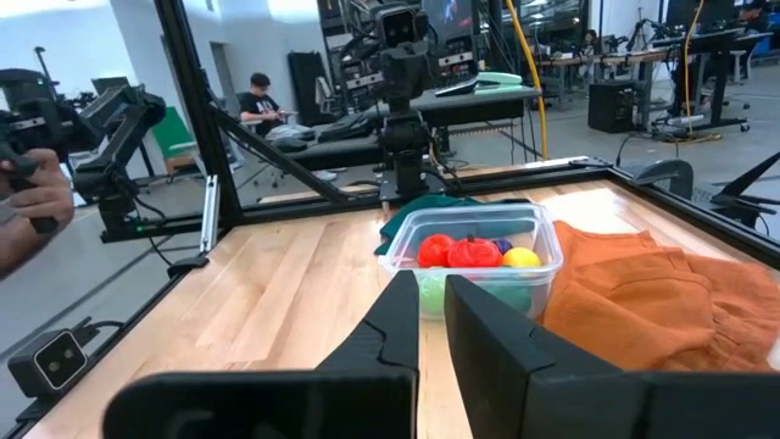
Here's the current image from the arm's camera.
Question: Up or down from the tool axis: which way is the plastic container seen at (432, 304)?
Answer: It's down.

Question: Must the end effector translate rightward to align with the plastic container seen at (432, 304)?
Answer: Yes.

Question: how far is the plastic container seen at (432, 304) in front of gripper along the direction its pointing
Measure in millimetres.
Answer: It's 247 mm.

